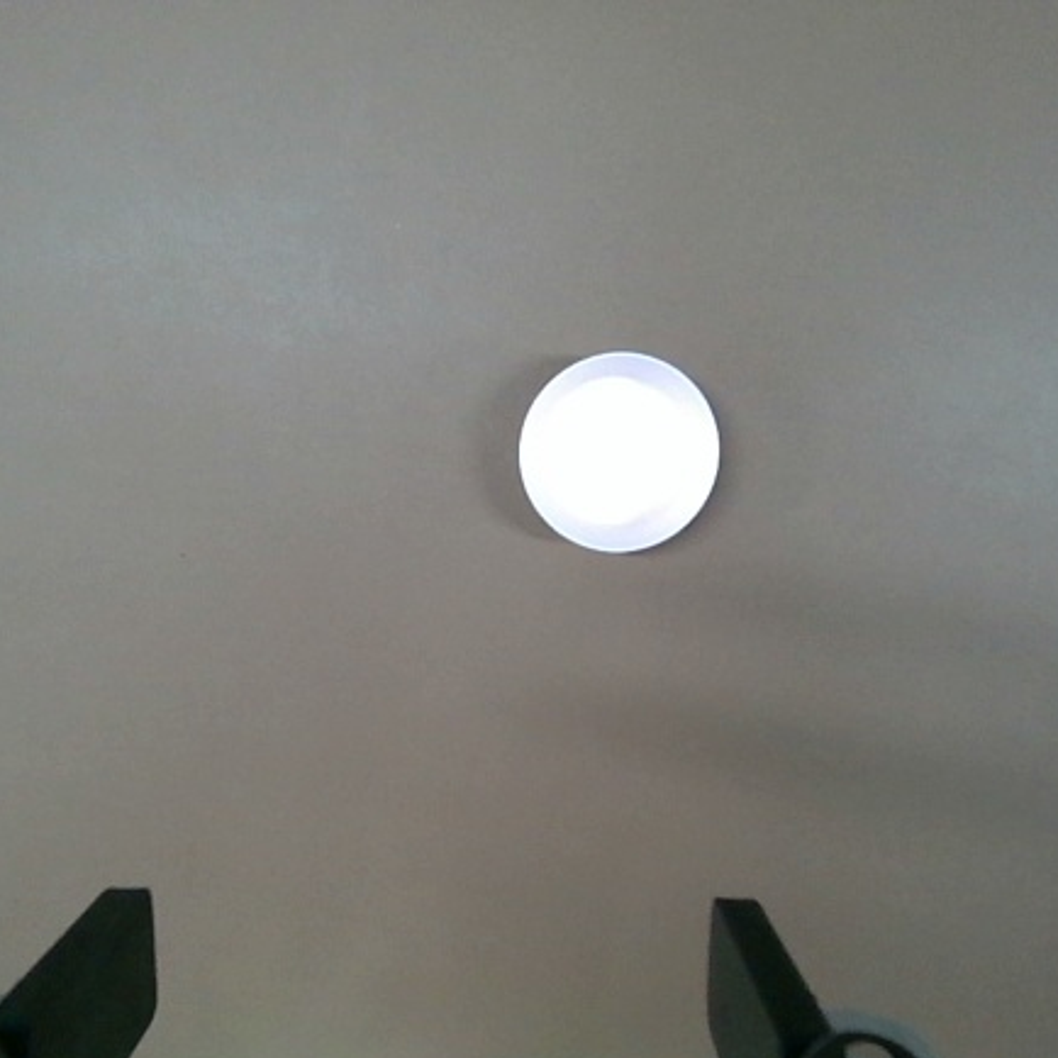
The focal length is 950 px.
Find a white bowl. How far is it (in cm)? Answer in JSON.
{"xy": [617, 449], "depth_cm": 60.6}
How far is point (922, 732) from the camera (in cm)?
63.4
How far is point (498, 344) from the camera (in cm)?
60.9
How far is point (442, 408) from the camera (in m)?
0.617
